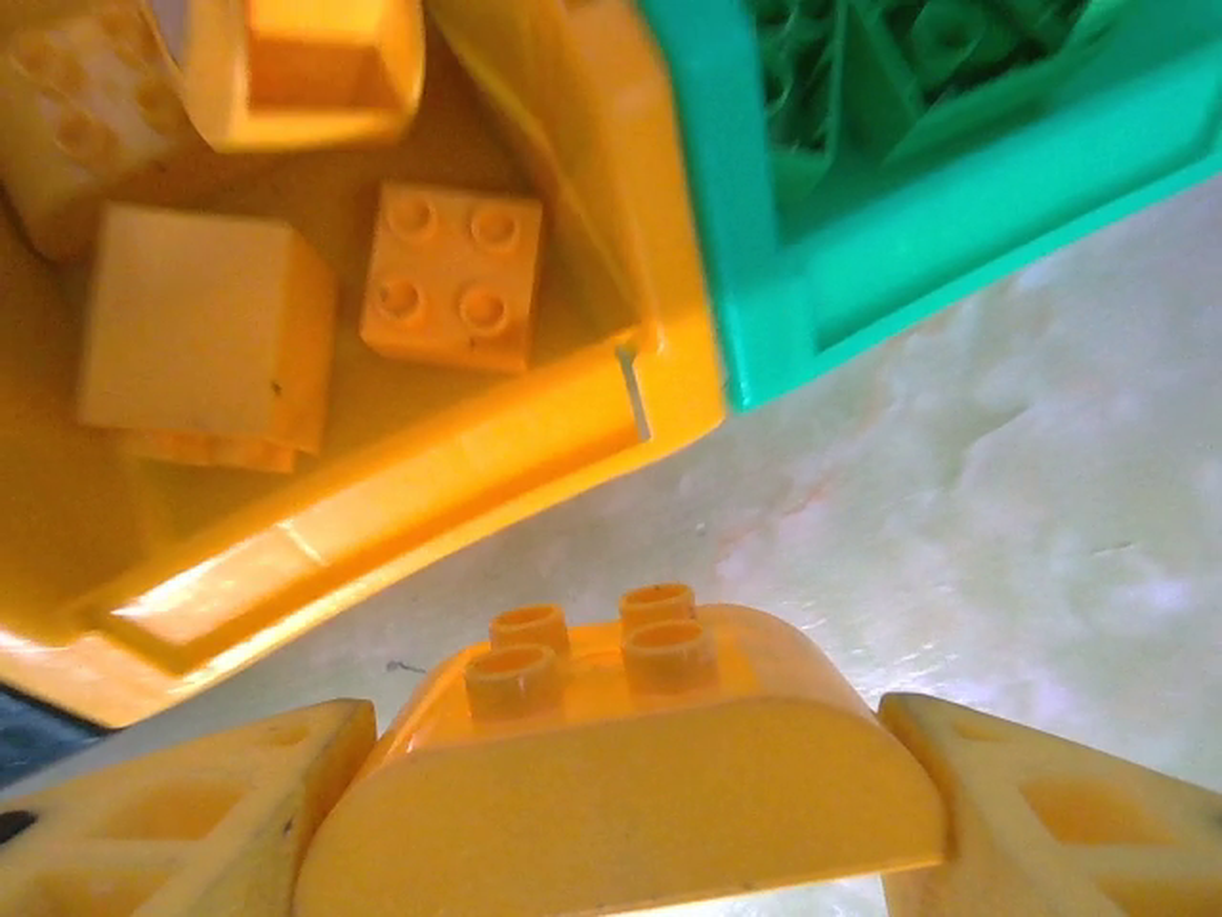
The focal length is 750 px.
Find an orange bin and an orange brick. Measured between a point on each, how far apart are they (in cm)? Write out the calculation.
Orange bin: at (149, 574), depth ≈ 11.4 cm
Orange brick: at (455, 253), depth ≈ 14.4 cm
Offset across the image ≈ 7.0 cm
Depth offset = 14.4 - 11.4 = 3.0 cm
Total distance = √(offset across the image² + depth offset²) = √(7.0² + 3.0²) = 7.6 cm
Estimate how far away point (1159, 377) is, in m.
0.175
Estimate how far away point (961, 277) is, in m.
0.131
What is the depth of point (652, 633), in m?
0.079
